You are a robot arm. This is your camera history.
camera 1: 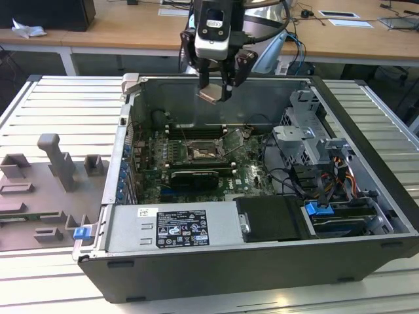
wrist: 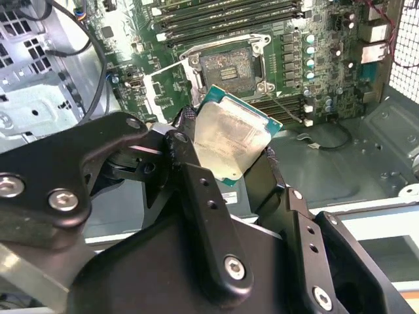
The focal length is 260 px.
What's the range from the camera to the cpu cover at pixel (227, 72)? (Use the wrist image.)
300 mm.

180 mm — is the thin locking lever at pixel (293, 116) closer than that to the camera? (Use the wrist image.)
No.

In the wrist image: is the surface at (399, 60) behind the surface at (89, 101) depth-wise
No.

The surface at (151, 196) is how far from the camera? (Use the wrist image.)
107 mm.

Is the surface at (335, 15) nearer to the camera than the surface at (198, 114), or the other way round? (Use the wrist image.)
The surface at (198, 114).

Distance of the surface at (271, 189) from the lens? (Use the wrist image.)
126 mm.

